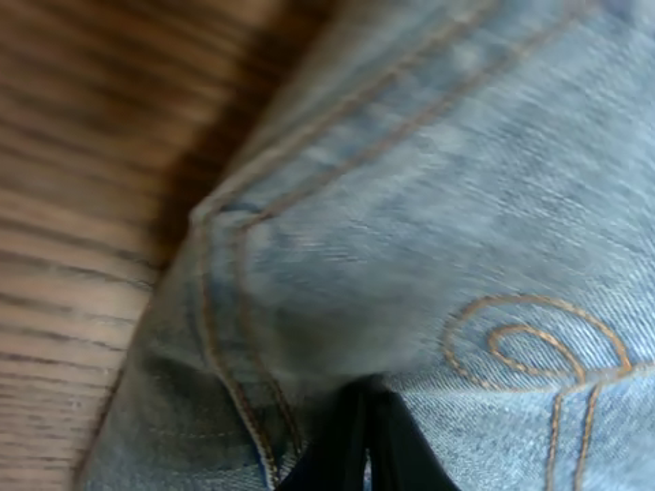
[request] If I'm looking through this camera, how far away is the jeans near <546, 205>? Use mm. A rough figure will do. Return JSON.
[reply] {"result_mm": 97}
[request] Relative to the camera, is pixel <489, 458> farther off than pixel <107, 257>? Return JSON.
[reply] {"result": true}
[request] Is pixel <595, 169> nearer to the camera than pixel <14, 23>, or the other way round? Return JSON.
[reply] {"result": "pixel <14, 23>"}
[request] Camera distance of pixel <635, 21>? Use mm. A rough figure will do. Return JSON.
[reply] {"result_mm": 81}
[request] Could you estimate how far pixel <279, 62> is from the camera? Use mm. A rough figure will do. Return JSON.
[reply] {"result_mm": 83}
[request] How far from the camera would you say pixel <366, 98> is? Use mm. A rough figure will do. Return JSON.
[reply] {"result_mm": 88}
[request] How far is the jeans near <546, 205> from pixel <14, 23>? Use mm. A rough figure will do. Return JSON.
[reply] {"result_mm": 102}
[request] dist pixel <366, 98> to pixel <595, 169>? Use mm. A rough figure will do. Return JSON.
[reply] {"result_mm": 55}
